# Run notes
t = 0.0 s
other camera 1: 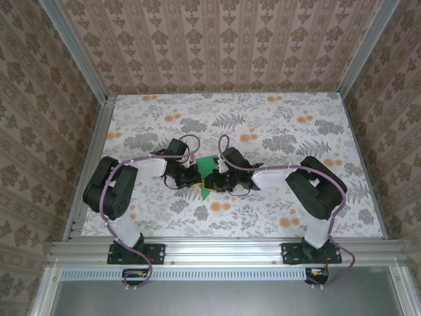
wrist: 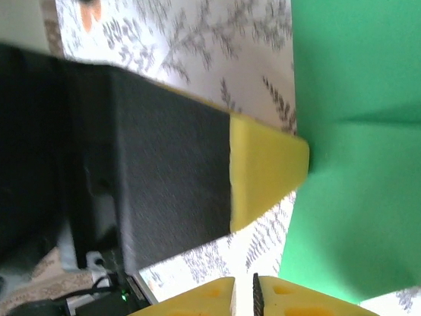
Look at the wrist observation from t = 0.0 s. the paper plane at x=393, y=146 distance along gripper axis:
13 mm
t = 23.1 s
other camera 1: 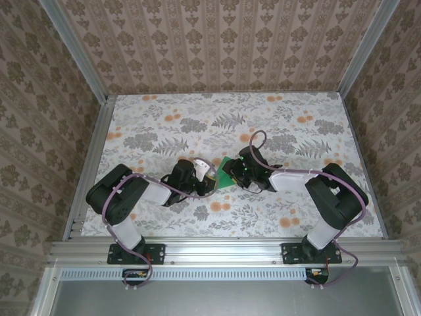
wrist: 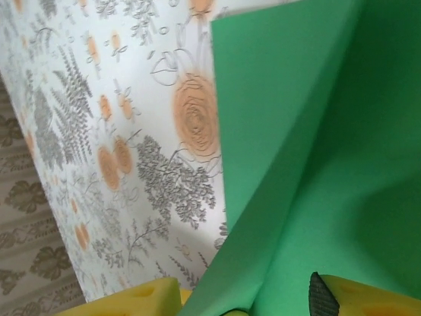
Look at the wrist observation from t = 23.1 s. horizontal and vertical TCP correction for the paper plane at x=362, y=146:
right: 36 mm / up: 41 mm
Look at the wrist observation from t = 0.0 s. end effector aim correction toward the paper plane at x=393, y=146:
right: 43 mm / up: 43 mm
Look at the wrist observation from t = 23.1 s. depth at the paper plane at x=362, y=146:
91 mm
